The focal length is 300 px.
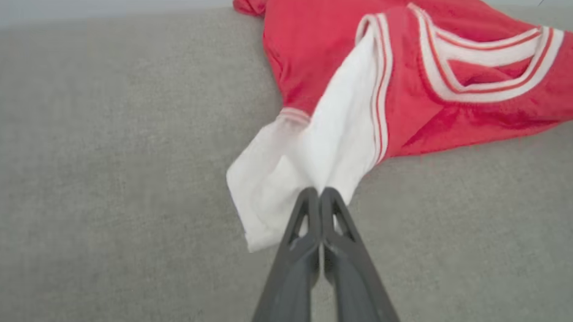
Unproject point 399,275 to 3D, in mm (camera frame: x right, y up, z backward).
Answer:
(73, -75, -189)

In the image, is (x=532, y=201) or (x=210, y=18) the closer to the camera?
(x=532, y=201)

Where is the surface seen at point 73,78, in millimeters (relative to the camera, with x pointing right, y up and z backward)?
(-169, 66, -252)

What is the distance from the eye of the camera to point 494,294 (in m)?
0.187

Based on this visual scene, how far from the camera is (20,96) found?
0.796ft

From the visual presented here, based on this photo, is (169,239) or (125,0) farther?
(125,0)

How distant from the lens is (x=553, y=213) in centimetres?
21.2

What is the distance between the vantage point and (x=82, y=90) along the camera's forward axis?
0.246 meters

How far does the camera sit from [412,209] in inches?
8.14

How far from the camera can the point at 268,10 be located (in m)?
0.278

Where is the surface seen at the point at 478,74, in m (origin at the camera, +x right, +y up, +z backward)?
(0.150, 0.068, -0.217)

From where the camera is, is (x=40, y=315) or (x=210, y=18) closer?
(x=40, y=315)

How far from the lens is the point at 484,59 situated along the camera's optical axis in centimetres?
22.4

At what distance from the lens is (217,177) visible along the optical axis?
8.40 inches

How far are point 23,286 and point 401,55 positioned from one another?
0.264 meters

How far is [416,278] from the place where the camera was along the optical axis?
0.619ft

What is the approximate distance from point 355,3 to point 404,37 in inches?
3.41

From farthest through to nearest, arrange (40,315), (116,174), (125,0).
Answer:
(125,0) → (116,174) → (40,315)

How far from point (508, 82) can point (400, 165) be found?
114 mm

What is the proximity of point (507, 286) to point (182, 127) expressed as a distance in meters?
0.256

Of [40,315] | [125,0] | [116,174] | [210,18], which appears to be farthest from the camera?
[125,0]

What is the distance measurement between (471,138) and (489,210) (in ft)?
0.195

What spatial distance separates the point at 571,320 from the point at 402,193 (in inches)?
5.80
